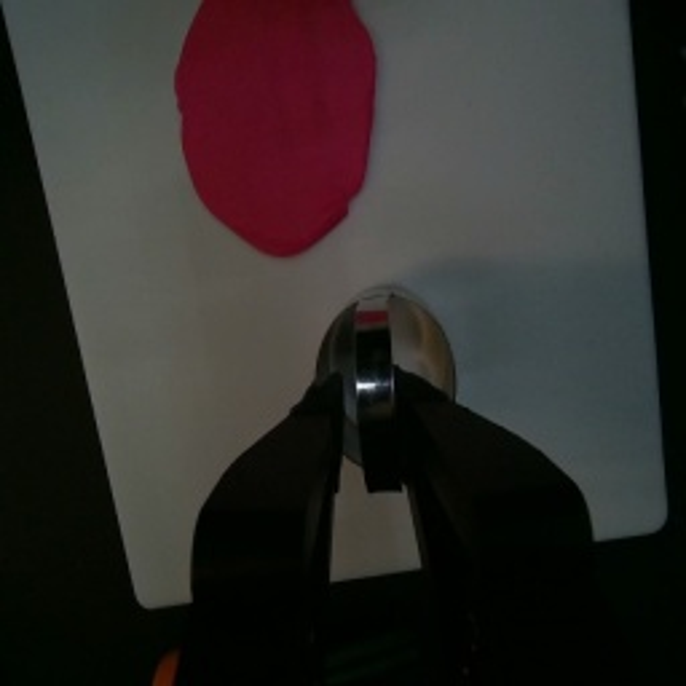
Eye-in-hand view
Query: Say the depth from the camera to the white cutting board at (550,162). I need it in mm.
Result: 187 mm.
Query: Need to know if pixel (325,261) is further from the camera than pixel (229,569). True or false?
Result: True.
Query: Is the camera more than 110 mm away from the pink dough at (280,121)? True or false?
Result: True.
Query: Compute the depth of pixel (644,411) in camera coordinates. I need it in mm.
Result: 193 mm.
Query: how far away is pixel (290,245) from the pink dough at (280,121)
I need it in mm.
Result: 43 mm.
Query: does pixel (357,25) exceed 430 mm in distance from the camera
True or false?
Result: False.
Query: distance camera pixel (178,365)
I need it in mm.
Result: 223 mm.
